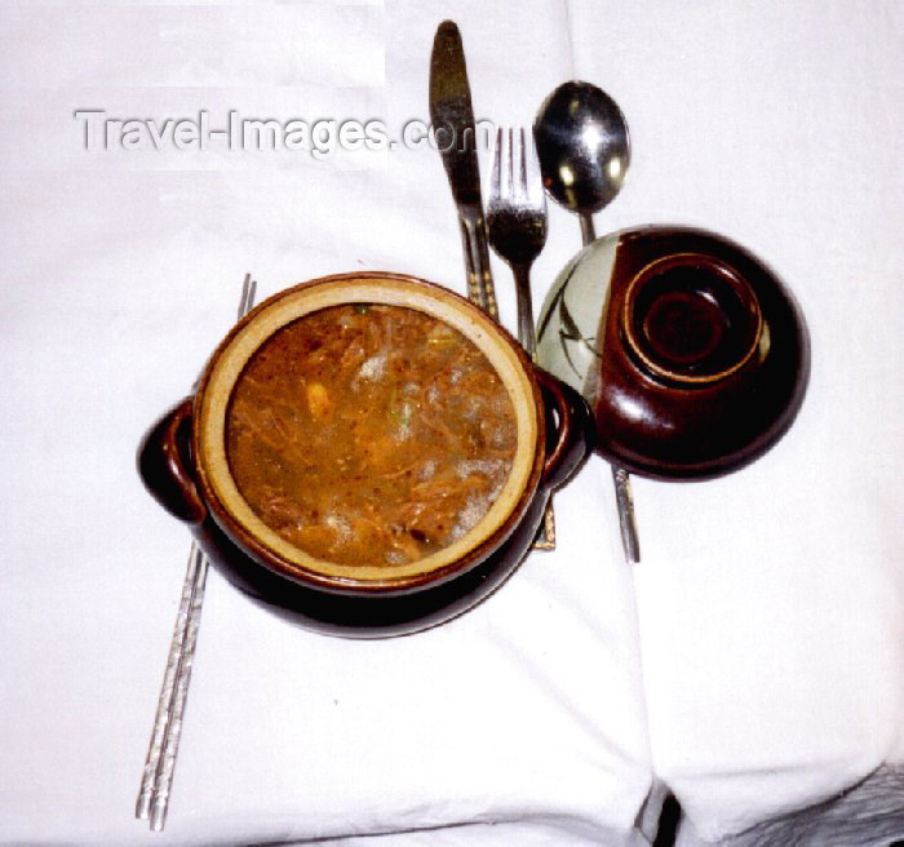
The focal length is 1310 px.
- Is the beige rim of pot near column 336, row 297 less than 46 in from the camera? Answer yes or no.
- Yes.
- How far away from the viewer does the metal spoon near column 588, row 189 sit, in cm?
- About 58.3 cm.
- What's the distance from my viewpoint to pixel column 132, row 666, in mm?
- Roughly 515 mm from the viewpoint.
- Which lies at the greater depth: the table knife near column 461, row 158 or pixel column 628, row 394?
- The table knife near column 461, row 158 lies farther out.
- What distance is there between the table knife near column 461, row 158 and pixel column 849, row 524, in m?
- They're about 0.230 m apart.
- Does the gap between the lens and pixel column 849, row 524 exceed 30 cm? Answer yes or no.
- Yes.
